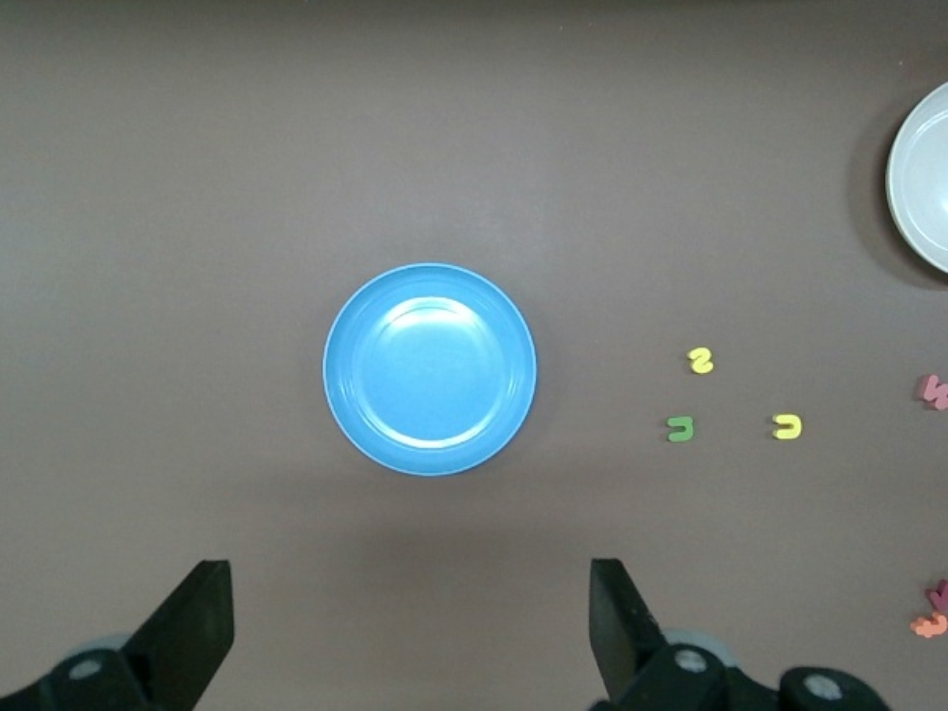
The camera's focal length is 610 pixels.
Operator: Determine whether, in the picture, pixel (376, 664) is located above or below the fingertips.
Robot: below
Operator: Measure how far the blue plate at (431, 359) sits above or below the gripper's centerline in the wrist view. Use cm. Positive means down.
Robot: -0.9
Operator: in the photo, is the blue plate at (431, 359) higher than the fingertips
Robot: yes
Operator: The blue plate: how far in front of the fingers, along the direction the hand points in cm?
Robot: 41.9
